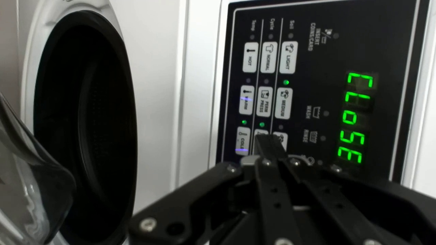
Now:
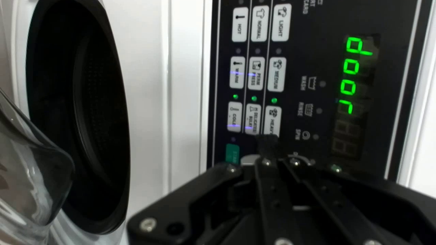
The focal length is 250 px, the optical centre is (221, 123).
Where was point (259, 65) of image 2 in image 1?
[267, 94]
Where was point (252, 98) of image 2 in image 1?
[260, 124]
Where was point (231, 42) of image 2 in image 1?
[242, 72]
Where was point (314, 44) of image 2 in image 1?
[319, 77]
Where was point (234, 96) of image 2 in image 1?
[243, 121]
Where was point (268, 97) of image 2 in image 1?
[275, 124]
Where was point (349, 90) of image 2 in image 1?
[351, 119]
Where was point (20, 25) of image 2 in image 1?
[35, 46]
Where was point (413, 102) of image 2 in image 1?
[409, 133]
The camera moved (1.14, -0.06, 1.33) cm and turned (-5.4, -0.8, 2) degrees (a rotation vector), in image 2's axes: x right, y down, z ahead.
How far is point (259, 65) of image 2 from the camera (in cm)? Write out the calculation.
In image 1: (267, 94)
Lens distortion: small
With the camera's turn undone = (267, 94) rotated by (5.4, 0.8, -2) degrees = (270, 68)
Parallax in x = 270 - 259 = 11 px
Pixels from centre = 270 - 221 = 49 px
Depth = (focal length · move right - pixels from centre · move ahead) / parallax = (250 · 1.14 - 49 · 1.33) / 11 = (285 - 65.17) / 11 = 219.83 / 11 = 20.0 cm
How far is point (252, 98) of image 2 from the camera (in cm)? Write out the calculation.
In image 1: (260, 124)
Lens distortion: small
With the camera's turn undone = (260, 124) rotated by (5.4, 0.8, -2) degrees = (263, 99)
Parallax in x = 263 - 252 = 11 px
Pixels from centre = 263 - 221 = 42 px
Depth = (focal length · move right - pixels from centre · move ahead) / parallax = (250 · 1.14 - 42 · 1.33) / 11 = (285 - 55.86) / 11 = 229.14 / 11 = 20.8 cm
